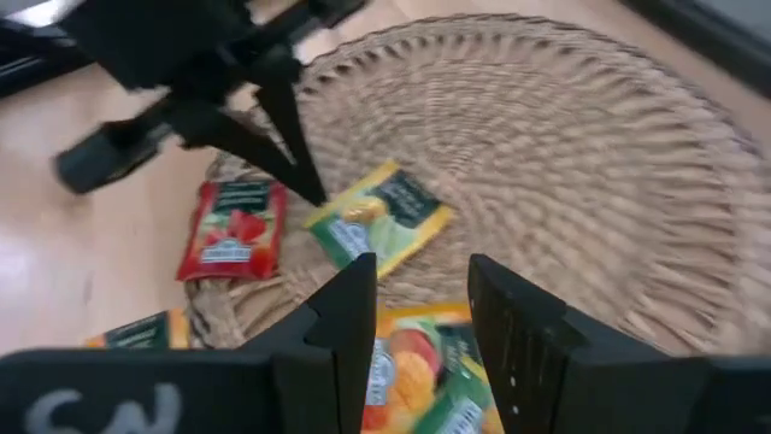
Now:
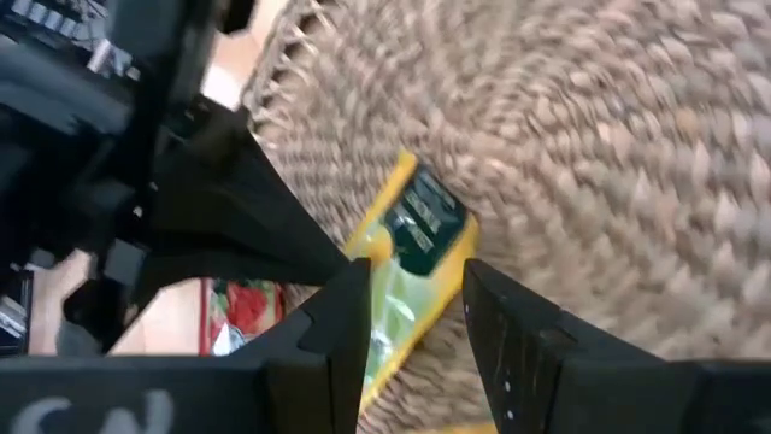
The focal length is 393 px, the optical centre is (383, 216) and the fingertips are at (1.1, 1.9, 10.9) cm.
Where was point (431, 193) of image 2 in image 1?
[413, 193]
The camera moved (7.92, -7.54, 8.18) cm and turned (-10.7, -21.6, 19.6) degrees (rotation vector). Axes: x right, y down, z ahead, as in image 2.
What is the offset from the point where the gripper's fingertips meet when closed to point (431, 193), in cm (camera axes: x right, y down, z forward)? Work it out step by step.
Same point in image 1: (413, 193)
Lens distortion: small
Corrected for the turn = (413, 193) rotated by (10.7, 21.6, -19.6) degrees = (550, 74)
Disparity in x = 550 - 431 = 119 px
Pixels from centre = 550 - 383 = 167 px
Depth = (focal length * move right - pixels from centre * move ahead) / disparity = (393 * 7.92 - 167 * 8.18) / 119 = (3112.56 - 1366.06) / 119 = 1746.5 / 119 = 14.7 cm
Right of the camera = (x - centre x) * depth / focal length = (431 - 383) * 14.7 / 393 = 1.8 cm
Down from the camera = (y - centre y) * depth / focal length = (193 - 216) * 14.7 / 393 = -0.9 cm
From the fingertips = (right, down, depth) - fingertips = (1.8, -0.9, 14.7) - (1.1, 1.9, 10.9) = (0.7, -2.8, 3.8) cm
Would the fingertips close on that exact spot? no
